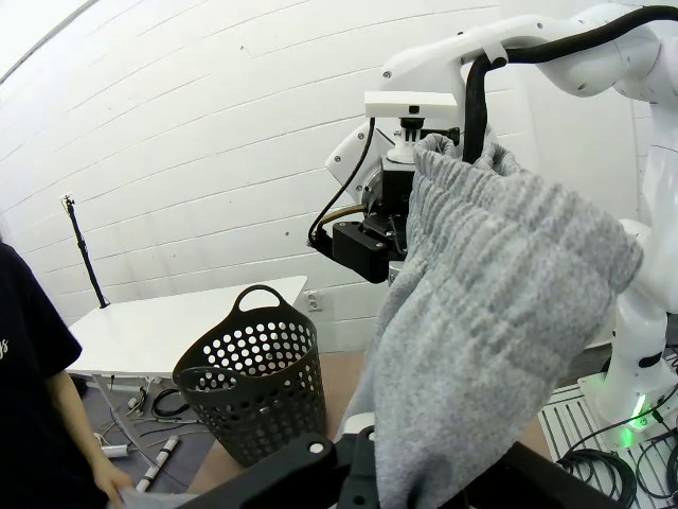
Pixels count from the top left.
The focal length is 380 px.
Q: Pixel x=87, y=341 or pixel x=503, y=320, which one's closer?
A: pixel x=503, y=320
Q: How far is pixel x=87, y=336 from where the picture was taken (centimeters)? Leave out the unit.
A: 127
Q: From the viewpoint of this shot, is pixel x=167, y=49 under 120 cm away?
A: No
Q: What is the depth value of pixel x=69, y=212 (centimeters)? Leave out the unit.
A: 150
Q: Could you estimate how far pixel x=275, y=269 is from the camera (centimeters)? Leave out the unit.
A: 184
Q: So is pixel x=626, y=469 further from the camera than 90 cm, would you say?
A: No
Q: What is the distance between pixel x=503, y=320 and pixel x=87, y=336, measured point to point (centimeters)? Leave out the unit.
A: 160
